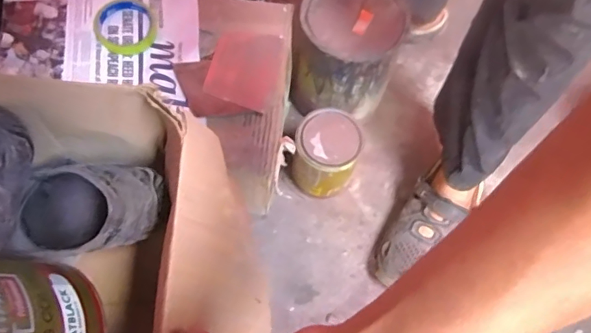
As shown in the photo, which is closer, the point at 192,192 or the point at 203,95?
the point at 192,192

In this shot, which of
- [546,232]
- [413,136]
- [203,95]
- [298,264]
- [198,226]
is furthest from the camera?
[413,136]

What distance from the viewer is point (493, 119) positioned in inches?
23.96

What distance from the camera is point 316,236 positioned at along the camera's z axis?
0.791 metres

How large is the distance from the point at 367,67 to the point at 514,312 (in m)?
0.557

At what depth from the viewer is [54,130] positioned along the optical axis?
505mm

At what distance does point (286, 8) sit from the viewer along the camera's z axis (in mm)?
743

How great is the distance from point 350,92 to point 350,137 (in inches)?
3.42

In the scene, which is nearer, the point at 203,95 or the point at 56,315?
the point at 56,315

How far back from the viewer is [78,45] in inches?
27.16

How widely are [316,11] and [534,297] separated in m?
0.612

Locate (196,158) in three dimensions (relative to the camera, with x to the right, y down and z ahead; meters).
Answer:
(-0.093, -0.007, 0.439)

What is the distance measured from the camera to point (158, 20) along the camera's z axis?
72.2 cm

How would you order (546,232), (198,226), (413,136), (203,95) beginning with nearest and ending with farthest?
1. (546,232)
2. (198,226)
3. (203,95)
4. (413,136)

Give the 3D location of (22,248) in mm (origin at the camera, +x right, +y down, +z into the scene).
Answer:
(-292, 87, 489)

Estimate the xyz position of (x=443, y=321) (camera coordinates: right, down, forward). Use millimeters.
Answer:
(61, 64, 196)

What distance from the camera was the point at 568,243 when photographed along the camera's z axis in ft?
0.607

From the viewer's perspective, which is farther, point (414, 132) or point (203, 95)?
point (414, 132)

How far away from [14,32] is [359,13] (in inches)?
20.13

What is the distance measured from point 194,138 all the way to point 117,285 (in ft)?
0.821

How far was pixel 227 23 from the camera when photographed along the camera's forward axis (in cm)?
72.8

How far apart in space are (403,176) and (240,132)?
0.332 metres

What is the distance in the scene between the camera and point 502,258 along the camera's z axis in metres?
0.194
